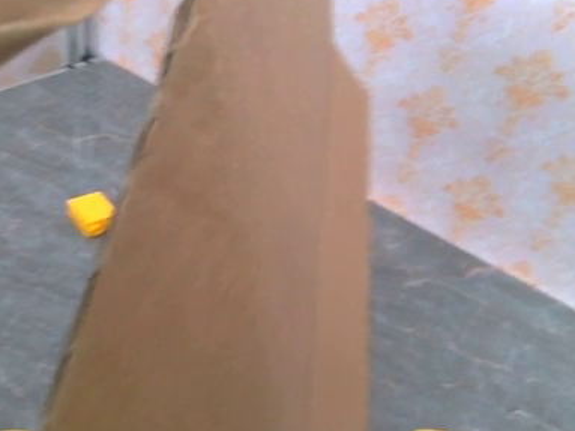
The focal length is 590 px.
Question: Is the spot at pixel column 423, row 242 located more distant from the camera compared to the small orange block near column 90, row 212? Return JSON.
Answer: {"estimate": true}

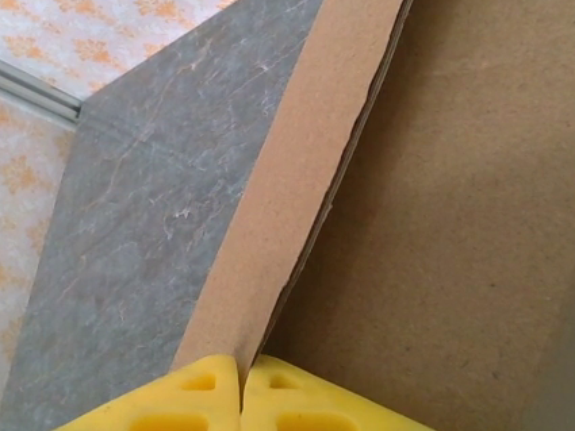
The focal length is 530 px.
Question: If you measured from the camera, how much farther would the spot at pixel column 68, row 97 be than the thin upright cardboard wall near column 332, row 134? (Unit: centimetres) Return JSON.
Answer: {"estimate_cm": 64.9}

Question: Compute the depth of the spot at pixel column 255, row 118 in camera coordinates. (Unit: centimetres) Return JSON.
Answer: {"estimate_cm": 41.7}

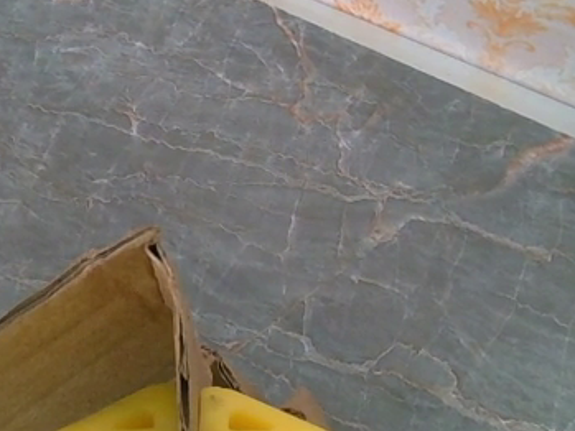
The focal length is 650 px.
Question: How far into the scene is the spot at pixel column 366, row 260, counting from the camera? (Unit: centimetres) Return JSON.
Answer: {"estimate_cm": 29.1}

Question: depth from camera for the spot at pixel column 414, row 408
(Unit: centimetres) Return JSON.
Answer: {"estimate_cm": 26.5}

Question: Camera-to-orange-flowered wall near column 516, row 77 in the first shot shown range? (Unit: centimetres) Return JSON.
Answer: {"estimate_cm": 53.2}

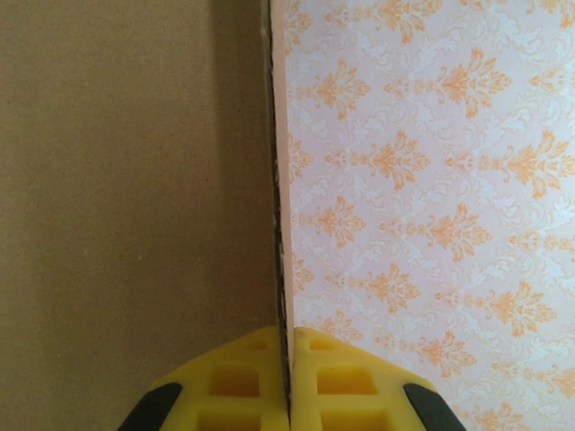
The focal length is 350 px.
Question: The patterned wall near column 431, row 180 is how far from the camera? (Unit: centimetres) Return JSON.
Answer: {"estimate_cm": 35.2}

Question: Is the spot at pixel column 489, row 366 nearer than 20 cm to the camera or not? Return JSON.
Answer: {"estimate": false}

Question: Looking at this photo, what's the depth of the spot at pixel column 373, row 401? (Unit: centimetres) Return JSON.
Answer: {"estimate_cm": 5.9}

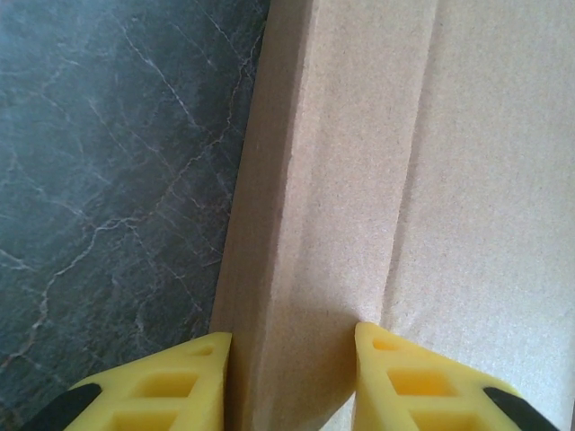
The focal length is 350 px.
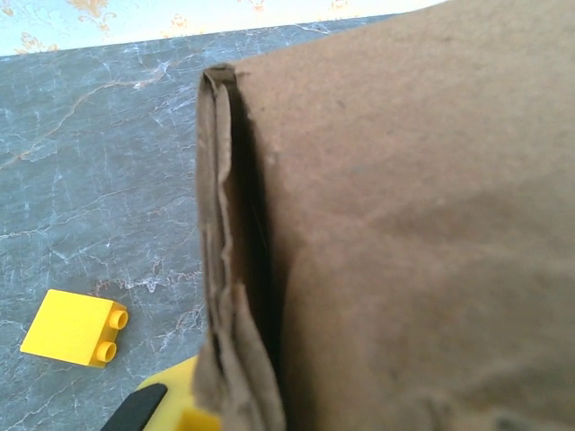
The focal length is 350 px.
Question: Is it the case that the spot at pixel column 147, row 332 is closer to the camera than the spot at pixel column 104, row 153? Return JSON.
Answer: {"estimate": true}

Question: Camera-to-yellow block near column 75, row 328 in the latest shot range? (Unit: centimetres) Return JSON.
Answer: {"estimate_cm": 17.4}

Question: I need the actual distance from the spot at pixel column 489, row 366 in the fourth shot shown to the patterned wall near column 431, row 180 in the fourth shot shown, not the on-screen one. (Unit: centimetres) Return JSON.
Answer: {"estimate_cm": 21.1}

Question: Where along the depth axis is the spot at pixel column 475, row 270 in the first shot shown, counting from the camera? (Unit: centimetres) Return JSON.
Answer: {"estimate_cm": 56.7}

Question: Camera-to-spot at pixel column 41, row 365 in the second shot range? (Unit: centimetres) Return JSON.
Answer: {"estimate_cm": 53.7}

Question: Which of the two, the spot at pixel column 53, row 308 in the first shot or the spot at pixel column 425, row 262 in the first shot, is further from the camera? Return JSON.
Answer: {"estimate": "spot at pixel column 425, row 262 in the first shot"}

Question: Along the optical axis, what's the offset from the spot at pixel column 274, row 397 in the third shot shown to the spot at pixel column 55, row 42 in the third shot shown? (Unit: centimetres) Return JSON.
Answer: {"estimate_cm": 9.1}

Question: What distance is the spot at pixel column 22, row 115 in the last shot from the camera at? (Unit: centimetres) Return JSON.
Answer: {"estimate_cm": 27.2}

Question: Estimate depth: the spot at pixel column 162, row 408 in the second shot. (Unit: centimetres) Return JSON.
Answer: {"estimate_cm": 7.2}

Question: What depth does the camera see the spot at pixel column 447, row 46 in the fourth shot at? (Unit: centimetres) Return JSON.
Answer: {"estimate_cm": 31.8}

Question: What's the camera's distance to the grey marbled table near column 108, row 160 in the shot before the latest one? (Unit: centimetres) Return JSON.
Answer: {"estimate_cm": 8.5}

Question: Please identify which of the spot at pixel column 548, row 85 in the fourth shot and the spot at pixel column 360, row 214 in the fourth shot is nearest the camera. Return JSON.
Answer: {"estimate": "spot at pixel column 548, row 85 in the fourth shot"}

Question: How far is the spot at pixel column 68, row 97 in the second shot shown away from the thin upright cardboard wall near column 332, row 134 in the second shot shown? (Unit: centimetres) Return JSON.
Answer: {"estimate_cm": 74.6}

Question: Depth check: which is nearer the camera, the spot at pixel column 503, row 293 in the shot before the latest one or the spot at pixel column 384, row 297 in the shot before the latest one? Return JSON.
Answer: {"estimate": "spot at pixel column 384, row 297 in the shot before the latest one"}

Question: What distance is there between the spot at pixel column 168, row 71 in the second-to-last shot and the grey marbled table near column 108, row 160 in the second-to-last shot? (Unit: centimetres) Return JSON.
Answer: {"estimate_cm": 3.0}

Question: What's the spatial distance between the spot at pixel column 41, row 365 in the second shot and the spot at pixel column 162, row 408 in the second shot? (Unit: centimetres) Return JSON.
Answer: {"estimate_cm": 53.8}

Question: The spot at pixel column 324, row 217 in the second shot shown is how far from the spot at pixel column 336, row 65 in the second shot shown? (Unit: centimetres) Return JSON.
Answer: {"estimate_cm": 3.9}

